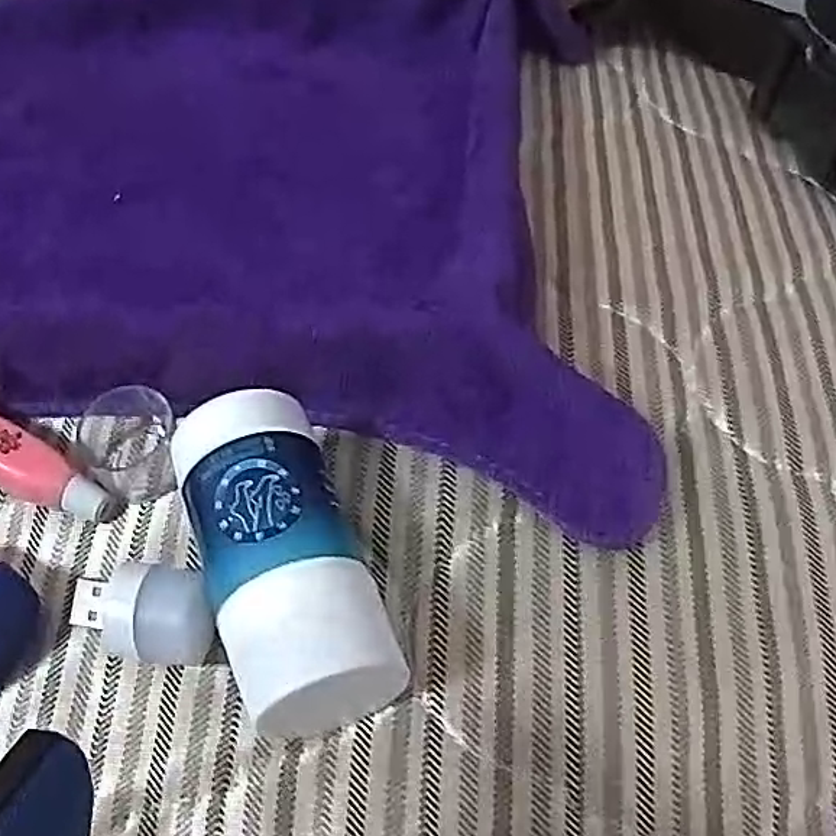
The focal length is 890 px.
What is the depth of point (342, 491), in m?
0.229
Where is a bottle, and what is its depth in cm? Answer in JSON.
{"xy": [3, 453], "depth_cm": 21.8}
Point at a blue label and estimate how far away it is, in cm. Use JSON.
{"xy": [261, 505], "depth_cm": 18.8}
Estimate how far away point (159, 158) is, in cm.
29.9
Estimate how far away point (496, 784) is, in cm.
19.0
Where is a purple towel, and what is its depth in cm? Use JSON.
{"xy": [197, 185], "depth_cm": 29.0}
